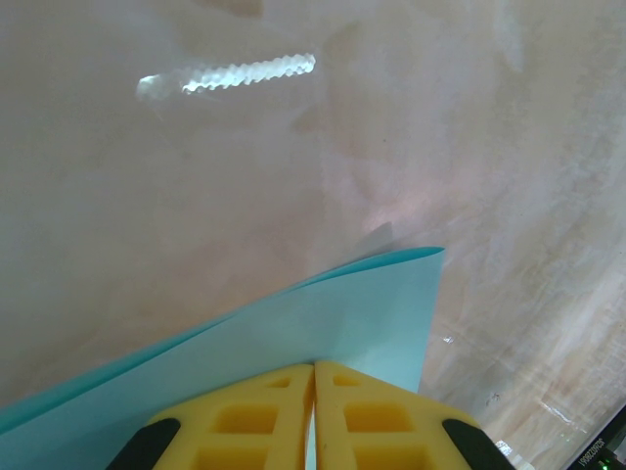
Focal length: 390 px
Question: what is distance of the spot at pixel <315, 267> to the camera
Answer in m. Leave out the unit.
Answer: 0.079

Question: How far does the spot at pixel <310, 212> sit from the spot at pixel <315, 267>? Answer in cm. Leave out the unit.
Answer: 1.2

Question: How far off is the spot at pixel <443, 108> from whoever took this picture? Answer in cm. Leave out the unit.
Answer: 8.1

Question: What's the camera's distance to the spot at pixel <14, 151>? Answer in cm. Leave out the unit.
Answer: 4.4

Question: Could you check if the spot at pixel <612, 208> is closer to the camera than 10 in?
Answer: yes

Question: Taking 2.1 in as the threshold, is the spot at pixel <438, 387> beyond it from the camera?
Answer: yes

